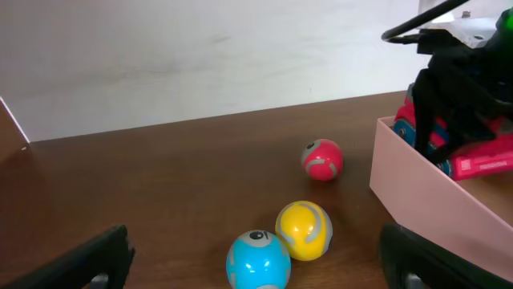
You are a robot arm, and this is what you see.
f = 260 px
With respect to the fingers, the yellow ball at column 303, row 221 is located on the right.
The left/right gap between the gripper fingers and the red ball at column 321, row 157 measures 86 mm to the right.
The camera is separated from the yellow ball at column 303, row 221 by 250 mm.
